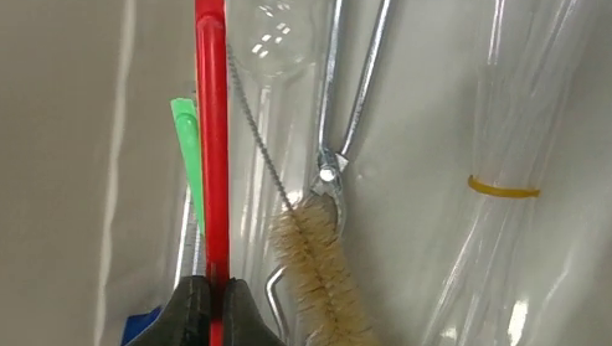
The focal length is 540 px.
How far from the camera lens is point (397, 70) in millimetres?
201

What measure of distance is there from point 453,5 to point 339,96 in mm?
48

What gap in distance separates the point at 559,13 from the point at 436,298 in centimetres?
10.6

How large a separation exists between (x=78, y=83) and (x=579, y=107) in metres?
0.16

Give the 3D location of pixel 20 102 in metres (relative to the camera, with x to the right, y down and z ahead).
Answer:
(-0.087, -0.022, 0.157)

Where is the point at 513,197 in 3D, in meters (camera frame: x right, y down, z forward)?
(0.071, 0.009, 0.196)

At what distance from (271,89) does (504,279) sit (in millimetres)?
114

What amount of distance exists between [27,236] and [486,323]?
0.17m

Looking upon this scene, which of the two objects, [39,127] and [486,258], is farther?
[486,258]

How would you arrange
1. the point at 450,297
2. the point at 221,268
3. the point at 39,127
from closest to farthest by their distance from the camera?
the point at 221,268
the point at 39,127
the point at 450,297

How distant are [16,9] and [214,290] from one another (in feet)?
0.32

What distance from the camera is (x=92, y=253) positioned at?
21.3 centimetres

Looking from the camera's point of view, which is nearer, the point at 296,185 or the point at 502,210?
the point at 502,210

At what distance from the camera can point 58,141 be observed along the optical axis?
0.18 m

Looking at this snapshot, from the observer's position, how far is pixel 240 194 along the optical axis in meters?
0.23

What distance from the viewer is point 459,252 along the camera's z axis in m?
0.21

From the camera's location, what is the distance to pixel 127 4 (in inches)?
7.37

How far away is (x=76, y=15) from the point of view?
168mm

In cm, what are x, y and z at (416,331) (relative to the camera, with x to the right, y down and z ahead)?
(4.4, 6.4, 21.9)

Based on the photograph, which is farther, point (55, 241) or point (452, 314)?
point (452, 314)

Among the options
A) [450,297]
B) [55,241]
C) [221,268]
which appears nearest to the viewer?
[221,268]

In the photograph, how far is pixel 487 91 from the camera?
0.19 metres

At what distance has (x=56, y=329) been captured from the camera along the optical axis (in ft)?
0.67
